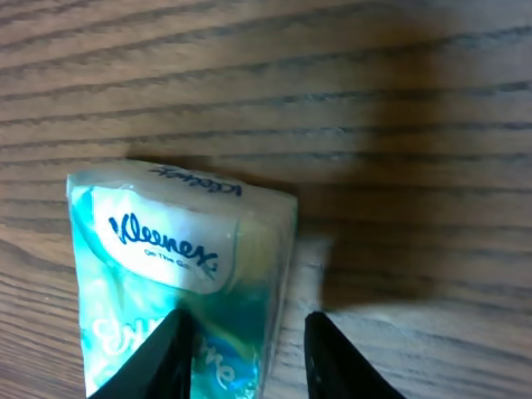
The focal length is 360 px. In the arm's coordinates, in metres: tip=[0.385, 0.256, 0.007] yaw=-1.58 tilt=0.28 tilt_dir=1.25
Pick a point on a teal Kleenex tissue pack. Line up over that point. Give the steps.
Teal Kleenex tissue pack: pixel (178, 280)
Spot straight below the gripper: (258, 329)
Offset right in the picture ≈ -0.016 m
Offset up in the picture ≈ 0.018 m
Picture right, in the arm's axes = (cos(yaw), sin(yaw)) = (cos(-1.58), sin(-1.58)) = (-0.009, -1.000)
Picture up, in the arm's axes = (-sin(yaw), cos(yaw)) = (1.000, -0.009)
Move = offset right · picture right + offset up · picture up = -0.016 · (-0.009, -1.000) + 0.018 · (1.000, -0.009) = (0.018, 0.016) m
Goal = tip + move = (0.385, 0.256) + (0.018, 0.016) = (0.403, 0.272) m
Distance to move = √(0.018² + 0.016²) = 0.024 m
Already lined up (within 0.02 m)? 0.024 ≥ 0.02, so no
